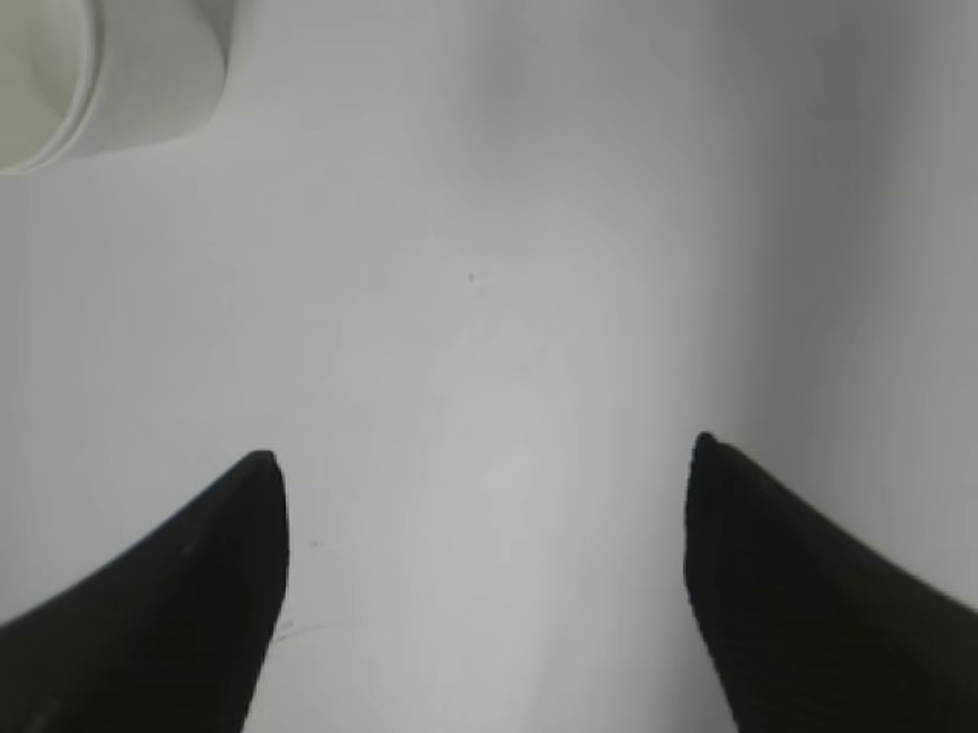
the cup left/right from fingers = 9 cm left
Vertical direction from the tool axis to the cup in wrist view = up
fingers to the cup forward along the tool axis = 10 cm
